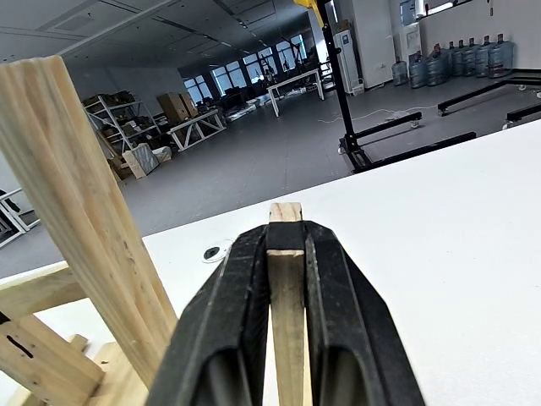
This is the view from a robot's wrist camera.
Prompt: Between the surface at column 518, row 220 and the surface at column 33, row 109, which is nearer the lens?
Response: the surface at column 33, row 109

Prompt: What's the depth to the surface at column 98, row 249? Answer in cm.
Response: approximately 13.2 cm

Prompt: At what distance from the camera does the surface at column 99, row 272 appear? Answer in cm.
Response: approximately 13.6 cm

Prompt: Is the surface at column 484, row 187 more in the foreground than the surface at column 248, row 293?
Response: no

Prompt: How far would I have to move to get from the surface at column 33, row 109 to the surface at column 518, row 220 in a straight line? Answer in cm.
Response: approximately 37.2 cm

